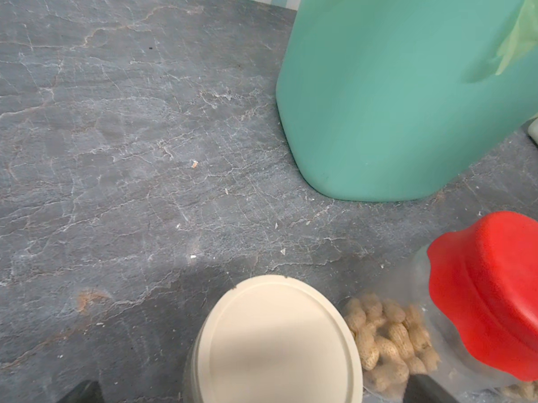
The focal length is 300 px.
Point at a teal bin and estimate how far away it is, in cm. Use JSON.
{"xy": [396, 106], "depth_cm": 20.8}
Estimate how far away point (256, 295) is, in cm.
14.7
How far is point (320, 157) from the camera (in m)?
0.27
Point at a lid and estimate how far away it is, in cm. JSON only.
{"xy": [277, 361], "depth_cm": 13.5}
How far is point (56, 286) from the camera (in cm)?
19.4
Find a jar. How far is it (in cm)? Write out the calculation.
Location: (486, 314)
Endpoints: (475, 222), (482, 389)
Span in the image = √((482 - 475)² + (389 - 222)²) = 167 px
True span ≈ 7.7 cm
Depth = focal length · true span / span in the image = 300 · 7.7 / 167 = 13.8 cm
